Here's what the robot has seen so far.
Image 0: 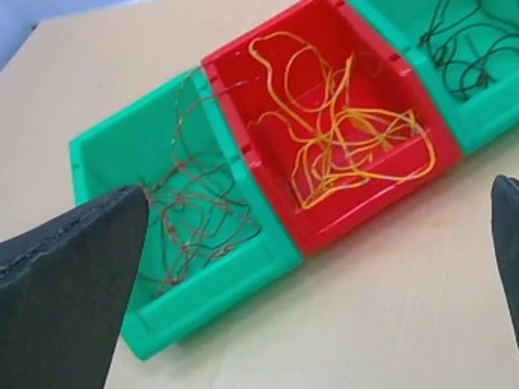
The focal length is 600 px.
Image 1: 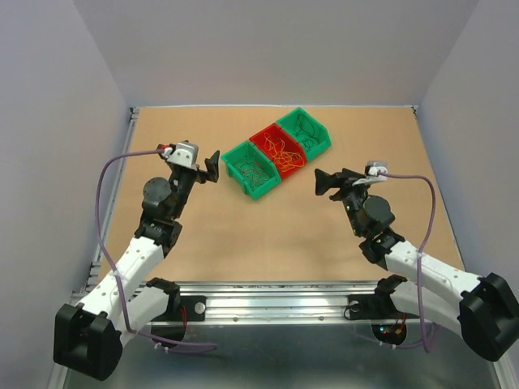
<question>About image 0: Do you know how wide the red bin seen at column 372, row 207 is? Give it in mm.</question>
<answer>119mm</answer>
